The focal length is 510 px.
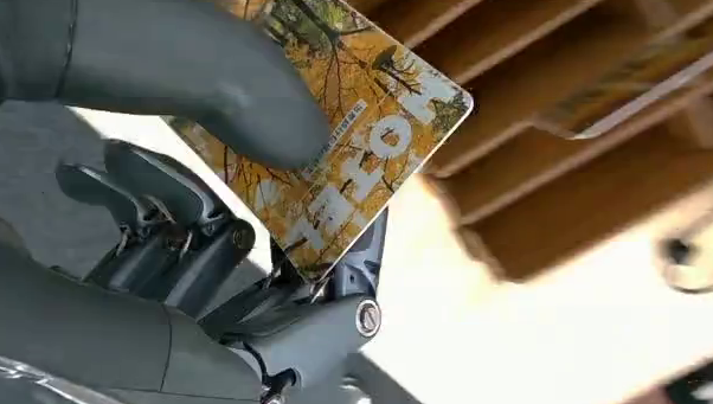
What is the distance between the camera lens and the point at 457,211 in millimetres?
220

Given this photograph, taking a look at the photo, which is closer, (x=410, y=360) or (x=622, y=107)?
(x=622, y=107)

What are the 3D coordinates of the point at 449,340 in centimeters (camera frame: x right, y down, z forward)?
(8.1, 12.2, 45.3)

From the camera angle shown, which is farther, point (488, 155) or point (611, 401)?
point (611, 401)

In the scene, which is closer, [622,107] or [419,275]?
[622,107]

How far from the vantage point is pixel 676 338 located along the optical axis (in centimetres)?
52.1

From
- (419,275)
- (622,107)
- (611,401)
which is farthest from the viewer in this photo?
(611,401)

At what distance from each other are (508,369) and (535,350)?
3.2cm

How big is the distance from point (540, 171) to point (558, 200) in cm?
3.1

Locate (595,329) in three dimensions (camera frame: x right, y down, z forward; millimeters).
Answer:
(220, 119, 487)

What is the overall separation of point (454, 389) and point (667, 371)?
24.1cm

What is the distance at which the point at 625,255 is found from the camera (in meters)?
0.435

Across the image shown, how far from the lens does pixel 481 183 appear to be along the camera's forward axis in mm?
222

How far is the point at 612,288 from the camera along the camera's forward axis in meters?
0.457

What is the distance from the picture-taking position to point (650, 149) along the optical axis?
22.8 centimetres

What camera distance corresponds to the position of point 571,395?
1.780 feet

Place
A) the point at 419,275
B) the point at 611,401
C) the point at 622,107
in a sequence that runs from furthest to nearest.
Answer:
the point at 611,401, the point at 419,275, the point at 622,107

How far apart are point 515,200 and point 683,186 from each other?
65mm

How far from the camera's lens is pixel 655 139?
0.230 metres

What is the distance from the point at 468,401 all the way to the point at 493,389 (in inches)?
1.07

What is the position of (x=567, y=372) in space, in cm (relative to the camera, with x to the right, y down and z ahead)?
(20.8, 16.9, 51.7)

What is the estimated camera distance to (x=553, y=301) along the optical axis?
1.482ft

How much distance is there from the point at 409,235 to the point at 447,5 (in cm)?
19.4
